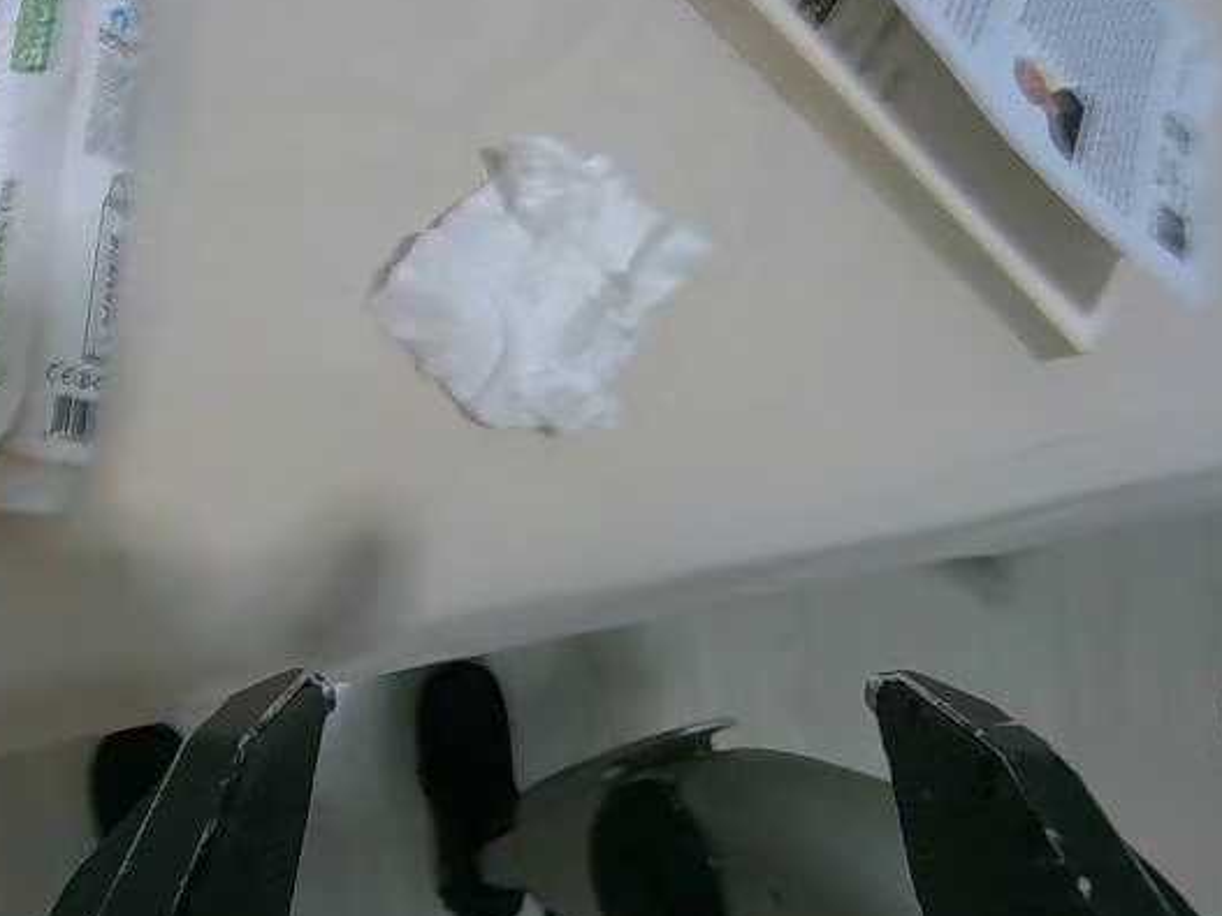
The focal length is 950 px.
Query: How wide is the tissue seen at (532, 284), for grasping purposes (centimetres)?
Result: Best guess: 6.8 cm.
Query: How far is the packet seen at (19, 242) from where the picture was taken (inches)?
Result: Approximately 7.5 in.
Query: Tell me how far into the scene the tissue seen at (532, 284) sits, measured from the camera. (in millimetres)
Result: 269 mm or so.
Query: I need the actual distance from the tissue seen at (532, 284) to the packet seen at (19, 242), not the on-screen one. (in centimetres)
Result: 13.1 cm
